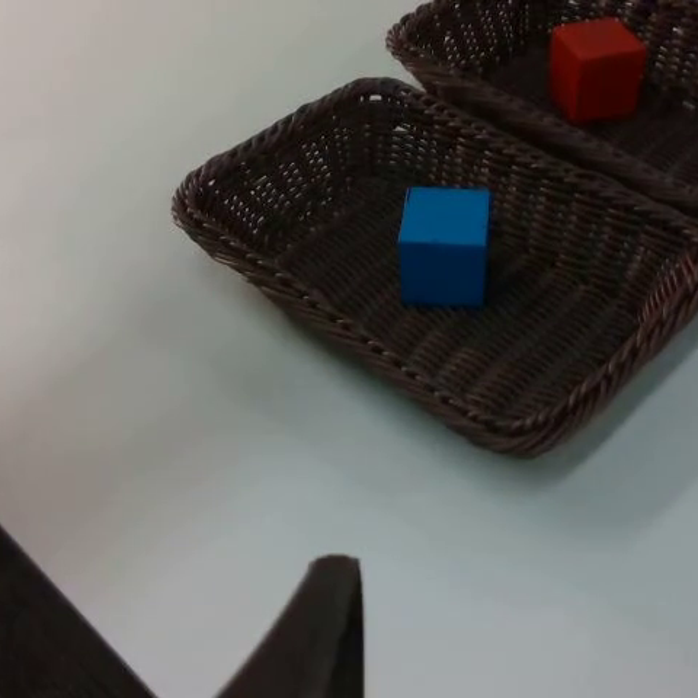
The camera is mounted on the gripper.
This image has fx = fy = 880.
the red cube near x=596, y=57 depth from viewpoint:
23.6 inches.
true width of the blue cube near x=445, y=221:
1.9 inches.
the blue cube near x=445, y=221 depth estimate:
20.0 inches.
